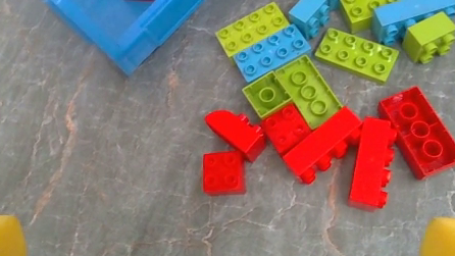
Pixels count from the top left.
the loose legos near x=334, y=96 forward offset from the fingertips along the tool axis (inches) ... 8.9
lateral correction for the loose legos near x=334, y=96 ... right
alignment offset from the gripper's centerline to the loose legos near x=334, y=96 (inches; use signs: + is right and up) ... (3.6, -3.1)
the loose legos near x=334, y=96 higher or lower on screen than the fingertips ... higher
